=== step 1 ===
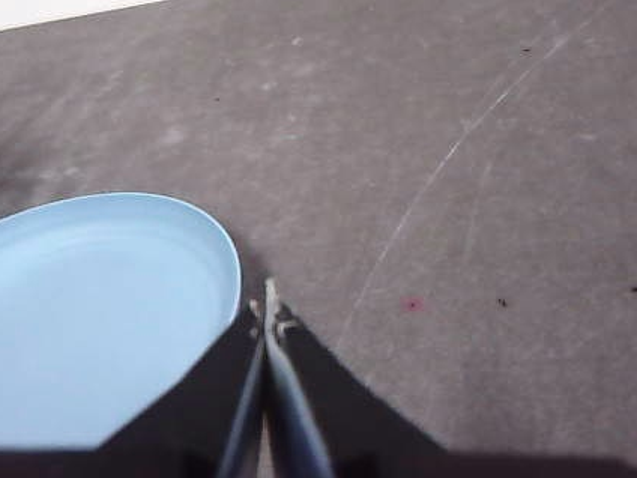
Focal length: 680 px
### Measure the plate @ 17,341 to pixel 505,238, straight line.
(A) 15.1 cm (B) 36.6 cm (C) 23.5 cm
C

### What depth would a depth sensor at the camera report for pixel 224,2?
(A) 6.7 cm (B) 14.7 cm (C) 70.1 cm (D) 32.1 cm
C

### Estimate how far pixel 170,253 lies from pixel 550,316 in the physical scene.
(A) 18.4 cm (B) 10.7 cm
A

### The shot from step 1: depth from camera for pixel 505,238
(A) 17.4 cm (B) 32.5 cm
B

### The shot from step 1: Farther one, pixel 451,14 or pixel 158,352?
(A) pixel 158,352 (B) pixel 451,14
B

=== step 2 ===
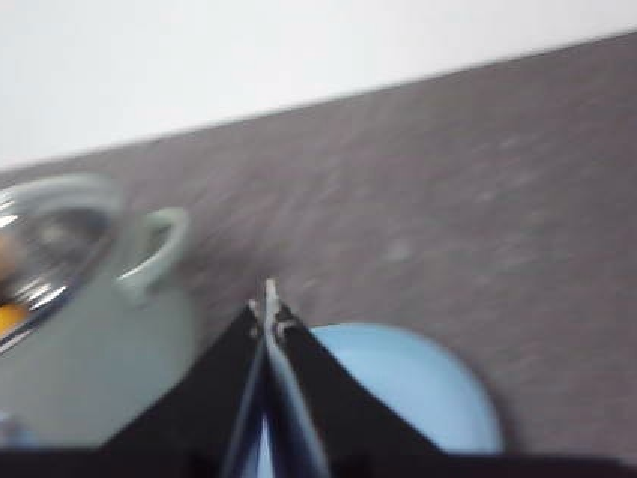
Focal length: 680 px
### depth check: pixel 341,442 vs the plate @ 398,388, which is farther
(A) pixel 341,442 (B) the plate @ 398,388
B

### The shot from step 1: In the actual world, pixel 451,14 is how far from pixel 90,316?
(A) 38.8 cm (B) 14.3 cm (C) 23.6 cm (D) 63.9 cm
A

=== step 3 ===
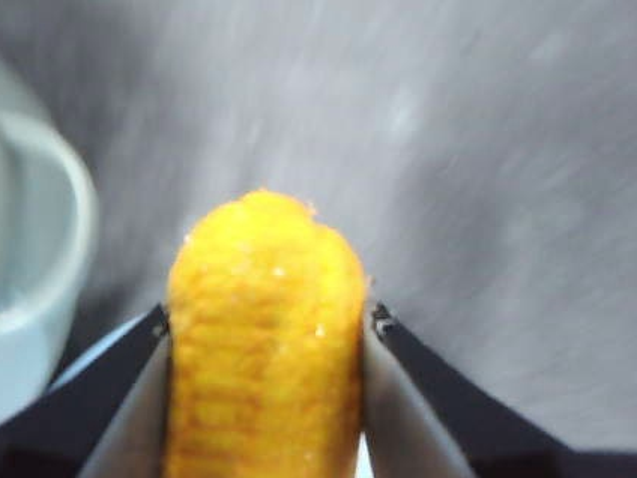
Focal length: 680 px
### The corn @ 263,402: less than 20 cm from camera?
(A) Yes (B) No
A

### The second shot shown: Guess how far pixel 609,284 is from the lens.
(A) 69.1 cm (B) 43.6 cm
B

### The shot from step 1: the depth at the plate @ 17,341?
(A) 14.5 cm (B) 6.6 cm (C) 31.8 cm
C

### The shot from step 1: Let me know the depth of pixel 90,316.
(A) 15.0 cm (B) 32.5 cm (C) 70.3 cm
B

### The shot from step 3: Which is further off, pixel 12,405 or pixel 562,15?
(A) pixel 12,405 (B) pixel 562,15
B

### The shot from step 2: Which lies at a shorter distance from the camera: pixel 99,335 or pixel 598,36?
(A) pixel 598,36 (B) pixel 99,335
B

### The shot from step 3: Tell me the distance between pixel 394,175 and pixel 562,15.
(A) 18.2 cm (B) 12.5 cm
B

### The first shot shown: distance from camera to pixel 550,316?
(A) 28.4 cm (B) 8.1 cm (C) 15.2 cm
A

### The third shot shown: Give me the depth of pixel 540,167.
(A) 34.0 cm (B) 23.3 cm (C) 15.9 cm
A

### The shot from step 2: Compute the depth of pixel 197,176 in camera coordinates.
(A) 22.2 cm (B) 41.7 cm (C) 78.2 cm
C

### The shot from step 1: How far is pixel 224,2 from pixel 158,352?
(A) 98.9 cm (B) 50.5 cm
B

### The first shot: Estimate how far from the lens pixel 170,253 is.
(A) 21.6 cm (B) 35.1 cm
B

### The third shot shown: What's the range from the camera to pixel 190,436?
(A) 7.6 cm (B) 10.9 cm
B

